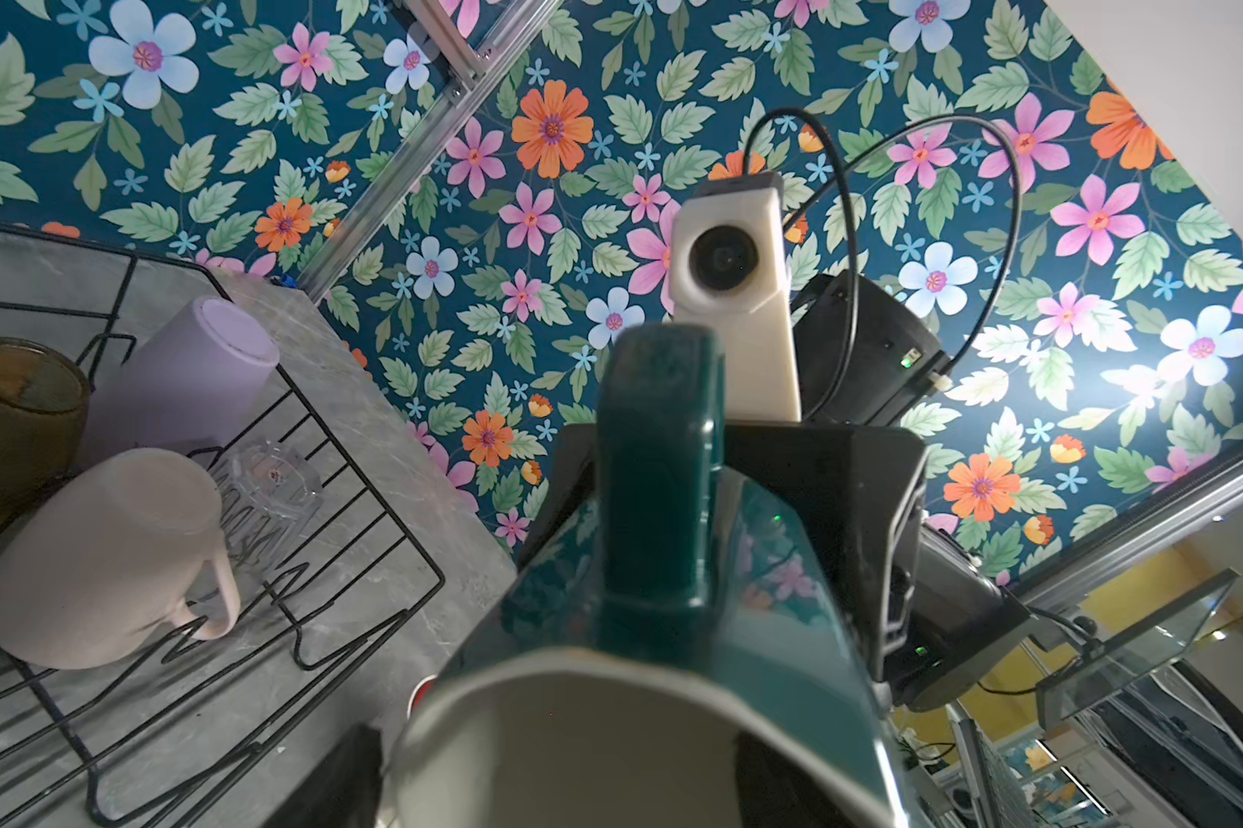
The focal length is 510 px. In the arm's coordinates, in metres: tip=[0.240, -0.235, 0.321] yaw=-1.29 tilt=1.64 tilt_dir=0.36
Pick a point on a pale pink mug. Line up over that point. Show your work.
Pale pink mug: pixel (98, 560)
Going straight down, the gripper lands: below the image
Gap right in the image: about -0.122 m
Gap up in the image: about 0.150 m
Image right, in the arm's axes = (cos(yaw), sin(yaw)) = (cos(-1.29), sin(-1.29)) = (0.277, -0.961)
Image up, in the arm's axes = (-sin(yaw), cos(yaw)) = (0.961, 0.277)
Move = gap right * image right + gap up * image up = -0.122 * (0.277, -0.961) + 0.150 * (0.961, 0.277) = (0.110, 0.159) m
New position = tip + move = (0.240, -0.235) + (0.110, 0.159) = (0.350, -0.076) m
Distance to move = sqrt(0.110^2 + 0.159^2) = 0.193 m
Lined up to begin with (within 0.02 m)? 0.193 >= 0.02, so no
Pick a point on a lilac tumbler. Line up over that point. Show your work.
Lilac tumbler: pixel (193, 371)
Going straight down, the gripper lands: below the image
Gap right in the image: about -0.177 m
Gap up in the image: about 0.263 m
Image right, in the arm's axes = (cos(yaw), sin(yaw)) = (cos(-1.29), sin(-1.29)) = (0.277, -0.961)
Image up, in the arm's axes = (-sin(yaw), cos(yaw)) = (0.961, 0.277)
Move = gap right * image right + gap up * image up = -0.177 * (0.277, -0.961) + 0.263 * (0.961, 0.277) = (0.204, 0.243) m
New position = tip + move = (0.240, -0.235) + (0.204, 0.243) = (0.444, 0.008) m
Distance to move = sqrt(0.204^2 + 0.243^2) = 0.317 m
Lined up to begin with (within 0.02 m)? 0.317 >= 0.02, so no
